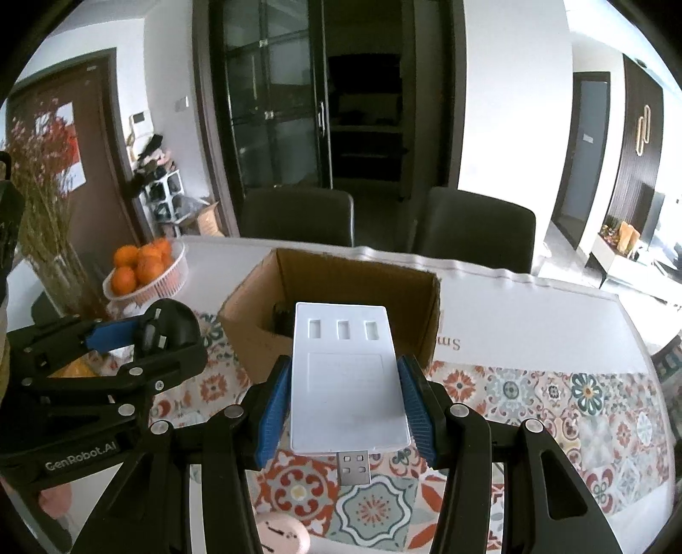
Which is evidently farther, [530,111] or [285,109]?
[285,109]

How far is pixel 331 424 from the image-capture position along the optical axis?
0.094 m

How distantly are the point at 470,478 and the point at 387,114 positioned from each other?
3.083 metres

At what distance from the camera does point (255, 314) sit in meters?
0.345

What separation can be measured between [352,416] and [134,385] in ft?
0.301

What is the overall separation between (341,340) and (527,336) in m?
0.459

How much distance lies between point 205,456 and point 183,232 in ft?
6.811

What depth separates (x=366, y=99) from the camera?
2.277 metres

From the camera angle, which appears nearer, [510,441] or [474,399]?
[510,441]

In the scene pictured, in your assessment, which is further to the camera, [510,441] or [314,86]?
[314,86]

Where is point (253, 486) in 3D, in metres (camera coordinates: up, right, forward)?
(-0.244, -0.115, 0.251)

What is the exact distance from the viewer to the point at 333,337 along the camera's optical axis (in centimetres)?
12.2

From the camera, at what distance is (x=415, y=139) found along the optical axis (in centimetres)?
130.0

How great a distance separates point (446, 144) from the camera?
1.182 metres

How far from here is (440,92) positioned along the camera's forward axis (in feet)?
3.472

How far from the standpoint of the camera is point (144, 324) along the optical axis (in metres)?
0.126

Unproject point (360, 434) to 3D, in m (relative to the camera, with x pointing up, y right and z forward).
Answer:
(-0.055, 0.006, 0.092)

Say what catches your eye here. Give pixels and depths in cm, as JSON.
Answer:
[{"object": "flat white USB hub", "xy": [348, 379], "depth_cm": 10.7}]
